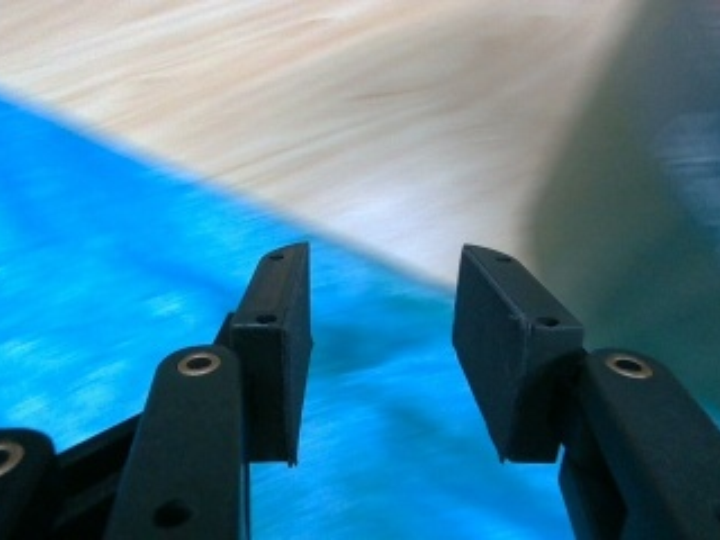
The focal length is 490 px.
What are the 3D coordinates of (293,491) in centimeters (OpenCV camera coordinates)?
(-2.0, 6.7, 14.7)

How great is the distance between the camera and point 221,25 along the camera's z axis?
9.83 inches

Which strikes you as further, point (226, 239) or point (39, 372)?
point (226, 239)

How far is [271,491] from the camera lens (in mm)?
146

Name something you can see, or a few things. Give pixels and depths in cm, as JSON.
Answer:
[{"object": "blue bag", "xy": [32, 259], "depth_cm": 17.3}]

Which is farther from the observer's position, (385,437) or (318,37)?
(318,37)

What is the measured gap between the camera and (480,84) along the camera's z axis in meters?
0.25

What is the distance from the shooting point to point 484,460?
6.26 inches

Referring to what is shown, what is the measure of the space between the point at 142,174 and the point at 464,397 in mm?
153

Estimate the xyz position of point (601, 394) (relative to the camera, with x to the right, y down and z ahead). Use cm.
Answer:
(3.2, 1.6, 6.5)

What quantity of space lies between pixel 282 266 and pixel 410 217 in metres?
0.12

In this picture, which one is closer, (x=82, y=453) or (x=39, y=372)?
(x=82, y=453)

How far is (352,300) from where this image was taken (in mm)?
181

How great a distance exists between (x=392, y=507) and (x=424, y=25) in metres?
0.24

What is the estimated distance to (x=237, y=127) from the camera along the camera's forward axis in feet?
0.71

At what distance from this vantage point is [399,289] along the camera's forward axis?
7.34 inches

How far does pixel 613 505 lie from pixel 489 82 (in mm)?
230

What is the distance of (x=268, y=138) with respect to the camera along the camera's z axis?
0.22 metres
